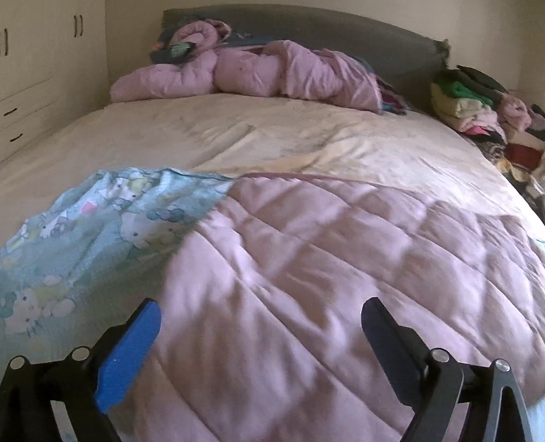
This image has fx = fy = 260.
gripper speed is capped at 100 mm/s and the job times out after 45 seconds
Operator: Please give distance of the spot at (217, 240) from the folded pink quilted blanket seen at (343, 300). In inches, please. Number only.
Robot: 4.1
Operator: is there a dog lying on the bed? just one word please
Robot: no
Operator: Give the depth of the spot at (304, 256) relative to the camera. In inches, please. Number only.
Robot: 7.2
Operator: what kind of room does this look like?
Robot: a bedroom
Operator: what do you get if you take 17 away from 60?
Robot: 60 minus 17 is 43.
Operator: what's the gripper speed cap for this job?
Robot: 100 mm/s
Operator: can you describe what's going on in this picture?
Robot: a bed with a beige sheet has a big pinkish-mauve quilted item spread across the front, next to a light blue patterned cloth. more bunched-up fabric lies by the grey headboard, and there's a pile of clothes or cloths on the right. two dark gripper fingers, one with a blue pad showing, reach in from the bottom.
